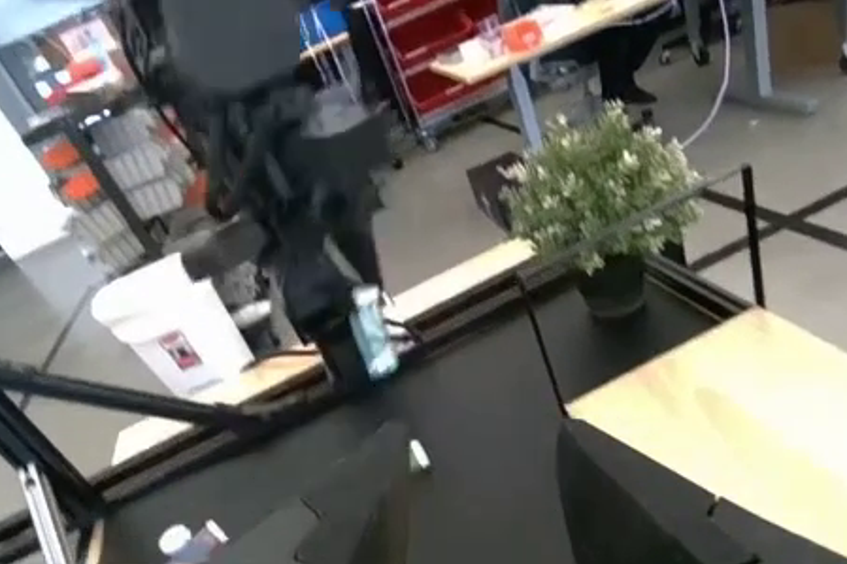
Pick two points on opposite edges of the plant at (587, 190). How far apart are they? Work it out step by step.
True size ~ 16.4 cm
Opposite edges: (512, 214), (684, 160)
Size in pixels = sqrt((684 - 512)**2 + (214 - 160)**2) = 180 px
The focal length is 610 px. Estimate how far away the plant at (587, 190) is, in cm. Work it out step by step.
Depth = focal length * true size / size in pixels = 610 * 16.4 / 180 = 55.6 cm
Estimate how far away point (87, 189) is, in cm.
237.4
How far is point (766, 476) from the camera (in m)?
0.399
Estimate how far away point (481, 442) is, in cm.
59.0
